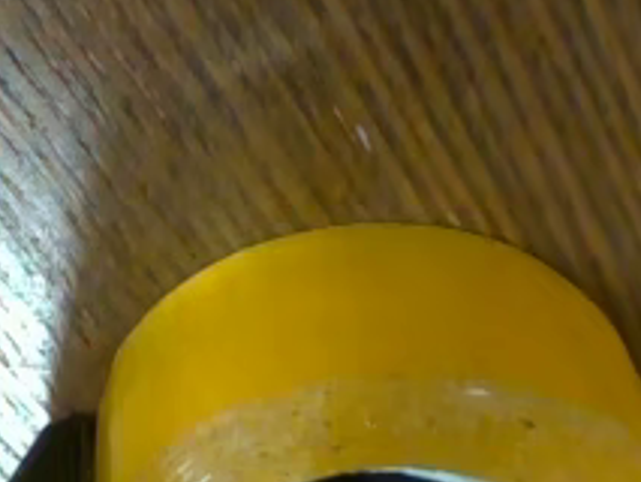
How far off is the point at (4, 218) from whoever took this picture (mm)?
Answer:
Roughly 83 millimeters.
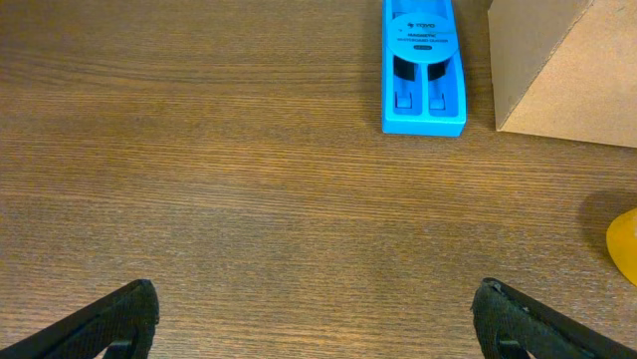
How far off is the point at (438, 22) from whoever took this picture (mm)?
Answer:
Roughly 241 millimeters.
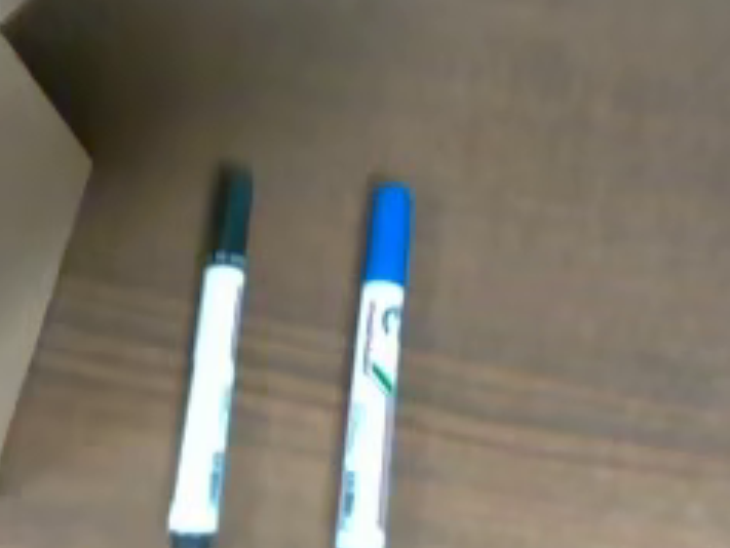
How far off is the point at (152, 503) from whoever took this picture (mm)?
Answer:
Roughly 359 millimeters.
